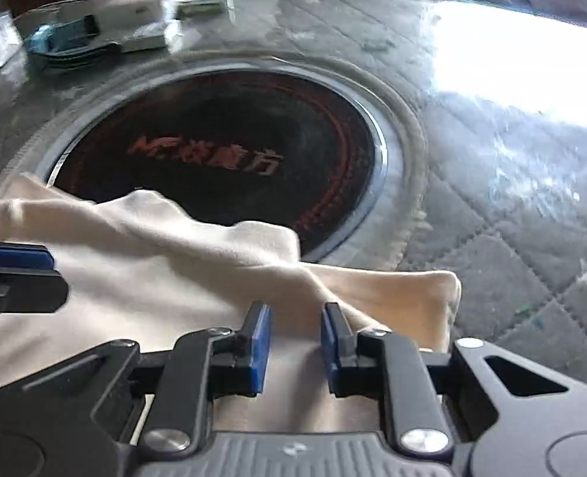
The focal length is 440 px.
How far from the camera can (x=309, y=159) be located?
280 mm

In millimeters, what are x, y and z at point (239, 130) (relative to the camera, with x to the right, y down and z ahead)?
(-39, -77, 307)

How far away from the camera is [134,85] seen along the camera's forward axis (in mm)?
371

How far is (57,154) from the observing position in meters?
0.31

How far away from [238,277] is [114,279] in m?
0.07

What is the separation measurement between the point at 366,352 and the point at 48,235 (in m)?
0.21

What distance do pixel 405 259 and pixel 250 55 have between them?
0.27 metres

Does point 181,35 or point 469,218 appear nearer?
point 469,218

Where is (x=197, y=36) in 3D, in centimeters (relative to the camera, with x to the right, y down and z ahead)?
(-10.4, -21.7, 43.1)

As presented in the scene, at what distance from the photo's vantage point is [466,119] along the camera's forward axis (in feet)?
0.97

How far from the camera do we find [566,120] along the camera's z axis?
291 millimetres

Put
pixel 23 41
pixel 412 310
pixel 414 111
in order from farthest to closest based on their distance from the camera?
pixel 23 41, pixel 414 111, pixel 412 310

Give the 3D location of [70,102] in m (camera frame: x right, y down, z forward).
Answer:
(-0.212, -0.125, 0.362)

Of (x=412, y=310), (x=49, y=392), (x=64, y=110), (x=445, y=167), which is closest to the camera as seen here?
(x=49, y=392)

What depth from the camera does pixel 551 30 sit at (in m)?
0.41

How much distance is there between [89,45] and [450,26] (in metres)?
0.40

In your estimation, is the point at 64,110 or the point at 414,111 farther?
the point at 64,110

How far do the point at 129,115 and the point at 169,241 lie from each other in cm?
17.6

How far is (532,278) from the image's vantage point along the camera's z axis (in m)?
0.20

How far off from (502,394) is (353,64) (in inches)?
13.44

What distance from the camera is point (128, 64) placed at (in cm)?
40.2

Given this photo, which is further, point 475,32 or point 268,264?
point 475,32

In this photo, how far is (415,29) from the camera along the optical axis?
406 mm
